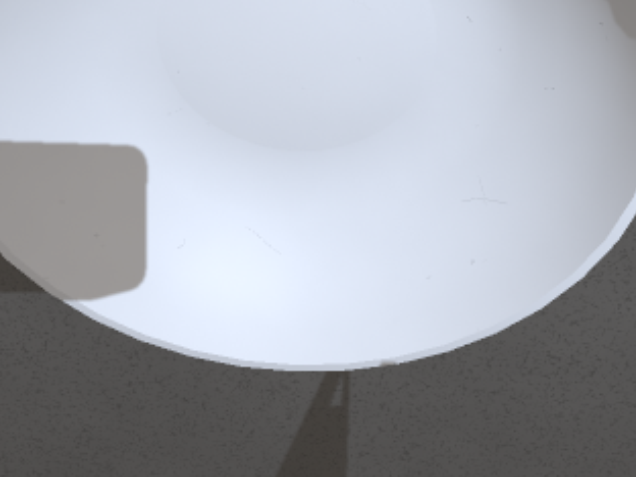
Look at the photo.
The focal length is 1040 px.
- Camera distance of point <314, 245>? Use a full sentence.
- Point <314, 245> has a depth from the camera of 30.3 centimetres.
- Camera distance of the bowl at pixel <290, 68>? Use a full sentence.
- The bowl at pixel <290, 68> has a depth from the camera of 27.2 centimetres.
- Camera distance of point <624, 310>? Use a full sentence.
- Point <624, 310> has a depth from the camera of 34.0 centimetres.
